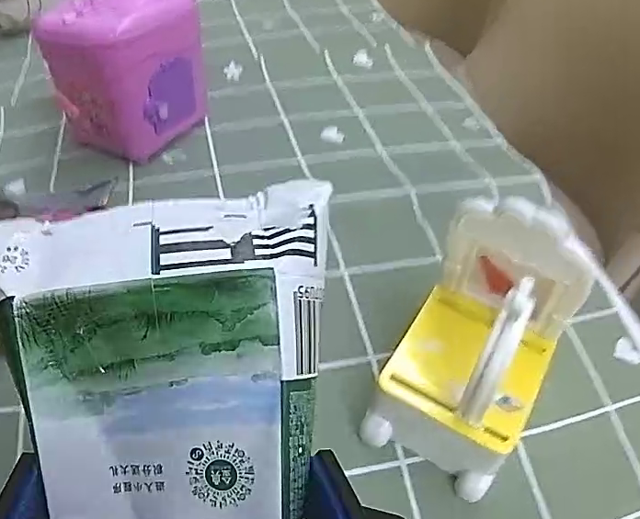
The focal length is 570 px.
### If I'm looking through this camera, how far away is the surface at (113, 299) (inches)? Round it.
About 4 in.

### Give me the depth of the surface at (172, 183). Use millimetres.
309 mm or so.

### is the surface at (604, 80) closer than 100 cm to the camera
Yes

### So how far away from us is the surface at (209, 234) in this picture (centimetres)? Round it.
Somewhere near 10 cm.

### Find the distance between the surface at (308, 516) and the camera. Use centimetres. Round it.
Close to 11 cm.

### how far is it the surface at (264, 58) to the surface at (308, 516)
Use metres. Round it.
That's roughly 0.38 m.

